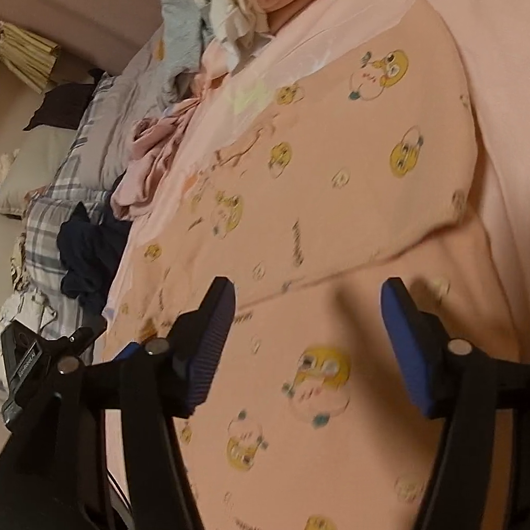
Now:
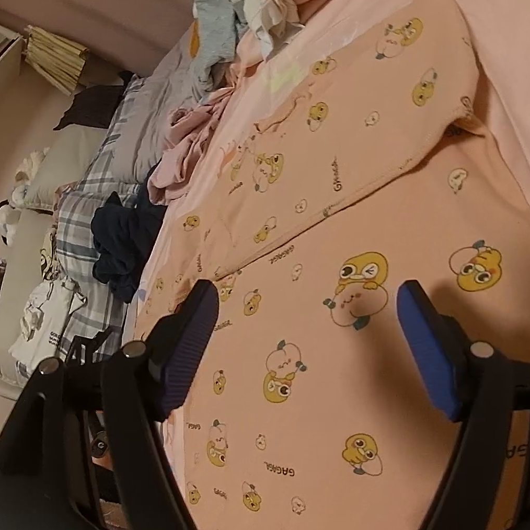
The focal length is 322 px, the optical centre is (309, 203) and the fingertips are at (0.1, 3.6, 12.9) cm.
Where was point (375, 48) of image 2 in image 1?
[349, 82]
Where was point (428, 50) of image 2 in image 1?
[414, 100]
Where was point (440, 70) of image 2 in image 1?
[427, 134]
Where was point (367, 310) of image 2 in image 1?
[326, 409]
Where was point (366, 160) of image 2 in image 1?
[332, 234]
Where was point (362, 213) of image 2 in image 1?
[324, 297]
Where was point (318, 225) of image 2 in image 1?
[277, 297]
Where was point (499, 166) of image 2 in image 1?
[488, 275]
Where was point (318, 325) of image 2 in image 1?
[278, 408]
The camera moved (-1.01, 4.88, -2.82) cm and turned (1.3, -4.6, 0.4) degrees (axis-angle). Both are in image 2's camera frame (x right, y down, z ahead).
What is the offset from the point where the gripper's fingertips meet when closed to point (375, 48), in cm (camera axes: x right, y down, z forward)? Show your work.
In image 1: (349, 82)
Lens distortion: too large to triangulate
Estimated depth ≈ 24.9 cm
Right of the camera ≈ 5.6 cm
Down from the camera ≈ -13.3 cm
From the fingertips = (right, down, depth) - fingertips = (5.6, -13.3, 24.9) - (0.1, 3.6, 12.9) = (5.5, -16.9, 12.0) cm
Would closing now pinch that exact spot? no
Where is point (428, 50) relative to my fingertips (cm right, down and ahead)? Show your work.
In image 1: (414, 100)
Lens distortion: too large to triangulate
Estimated depth ≈ 19.2 cm
Right of the camera ≈ 8.2 cm
Down from the camera ≈ -10.5 cm
From the fingertips = (right, down, depth) - fingertips = (8.2, -10.5, 19.2) - (0.1, 3.6, 12.9) = (8.1, -14.1, 6.3) cm
Would closing now pinch that exact spot? no
